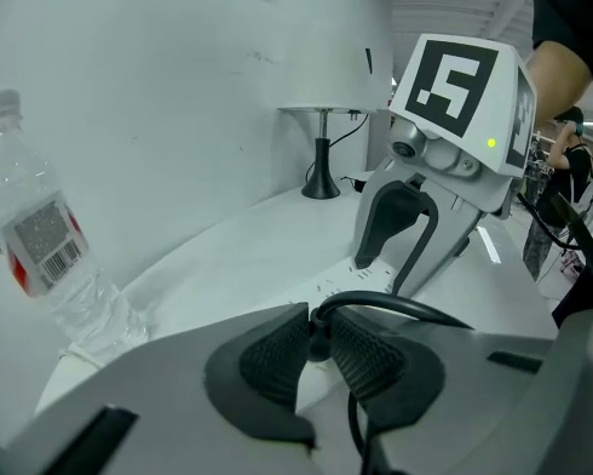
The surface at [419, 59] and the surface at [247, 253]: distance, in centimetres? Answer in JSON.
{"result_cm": 28.0}
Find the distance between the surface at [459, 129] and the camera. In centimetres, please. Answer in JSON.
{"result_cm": 6.0}
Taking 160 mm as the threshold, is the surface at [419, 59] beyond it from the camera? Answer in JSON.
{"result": false}
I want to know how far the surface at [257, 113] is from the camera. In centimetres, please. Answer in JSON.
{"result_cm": 32.3}
